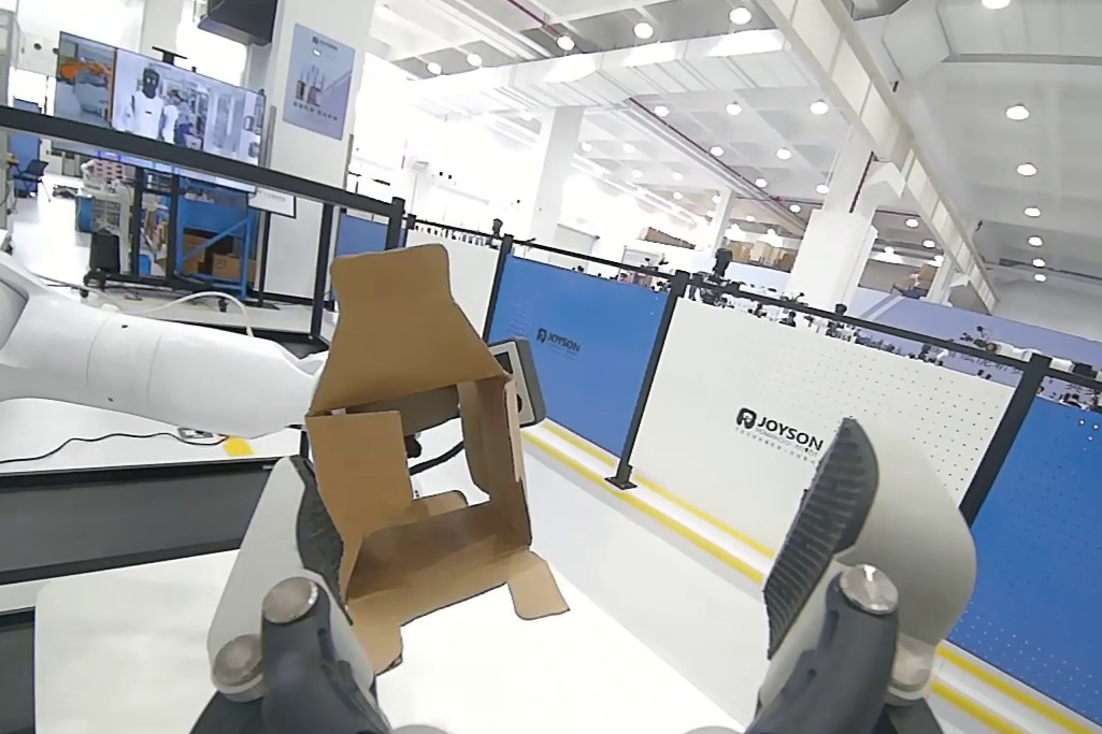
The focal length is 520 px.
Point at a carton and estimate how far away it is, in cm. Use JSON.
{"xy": [410, 365], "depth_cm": 20.3}
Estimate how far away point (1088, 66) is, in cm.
396.5
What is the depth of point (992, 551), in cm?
160.7
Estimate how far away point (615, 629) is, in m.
0.695
